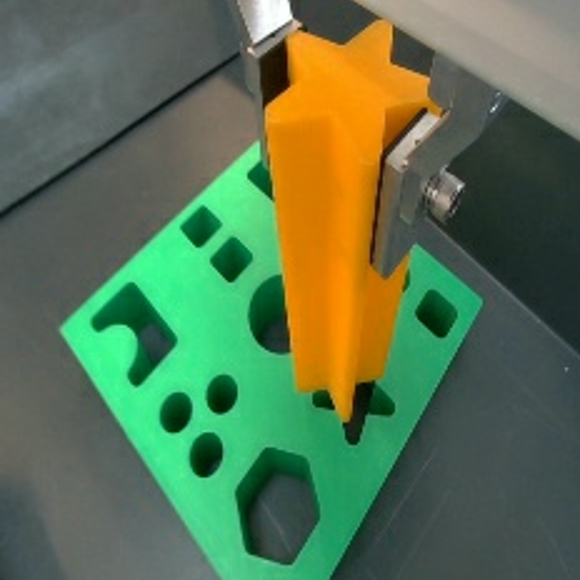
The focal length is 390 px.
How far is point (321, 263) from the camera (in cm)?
15.4
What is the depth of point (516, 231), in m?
0.338
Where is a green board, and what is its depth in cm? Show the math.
Location: (173, 391)
Endpoints: (108, 283), (393, 464)
Span in pixels = sqrt((393 - 108)**2 + (464 - 283)**2) = 338 px
True span ~ 23.5 cm
Distance from the camera = focal length * true span / span in pixels = 390 * 23.5 / 338 = 27.1 cm
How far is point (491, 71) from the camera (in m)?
0.070
